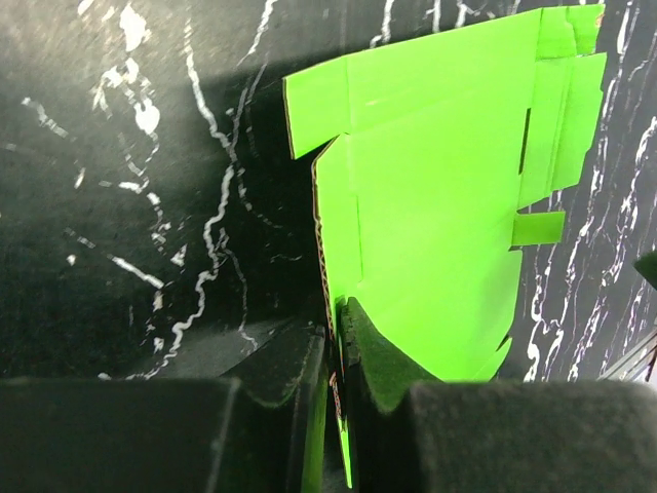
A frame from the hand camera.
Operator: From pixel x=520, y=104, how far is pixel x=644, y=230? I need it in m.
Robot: 0.343
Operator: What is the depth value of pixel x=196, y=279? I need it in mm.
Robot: 145
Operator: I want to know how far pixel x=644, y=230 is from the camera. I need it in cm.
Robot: 45.2
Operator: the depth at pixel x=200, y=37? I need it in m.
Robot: 0.125
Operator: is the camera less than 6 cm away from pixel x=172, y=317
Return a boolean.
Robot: false
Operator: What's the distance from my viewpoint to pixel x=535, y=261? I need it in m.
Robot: 0.302
